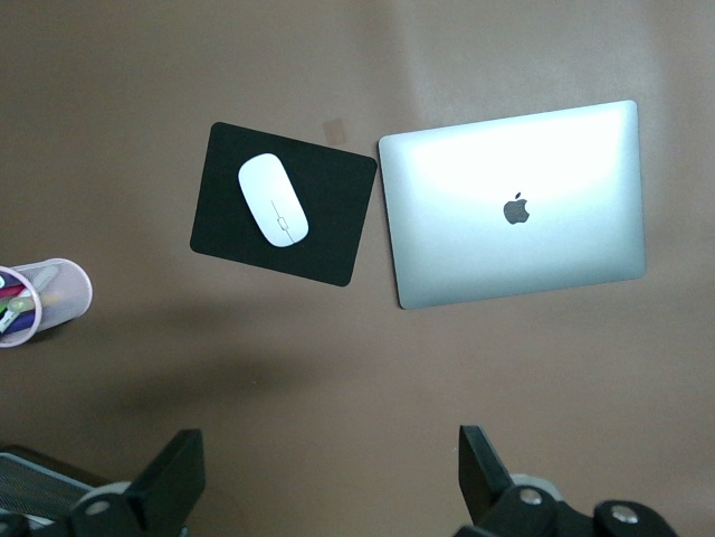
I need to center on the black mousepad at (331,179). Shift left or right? Left, that's it.
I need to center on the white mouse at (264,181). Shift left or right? Left, that's it.
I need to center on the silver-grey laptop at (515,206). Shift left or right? Right, that's it.
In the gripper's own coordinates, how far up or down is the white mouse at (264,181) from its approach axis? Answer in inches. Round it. The up/down offset of the white mouse at (264,181) from the tool axis, in the tool frame, is 5 in up.
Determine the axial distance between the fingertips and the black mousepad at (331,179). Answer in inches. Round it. Close to 15 in.
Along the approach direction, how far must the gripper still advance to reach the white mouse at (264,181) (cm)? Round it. Still 36 cm.
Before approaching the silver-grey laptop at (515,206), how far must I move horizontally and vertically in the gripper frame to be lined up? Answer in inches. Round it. The gripper should go 8 in right and 4 in up.
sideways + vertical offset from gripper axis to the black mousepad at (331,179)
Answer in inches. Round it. The alignment correction needed for the black mousepad at (331,179) in gripper coordinates is 1 in left and 6 in up.
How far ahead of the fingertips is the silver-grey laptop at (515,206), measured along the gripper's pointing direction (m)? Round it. 0.36 m more.
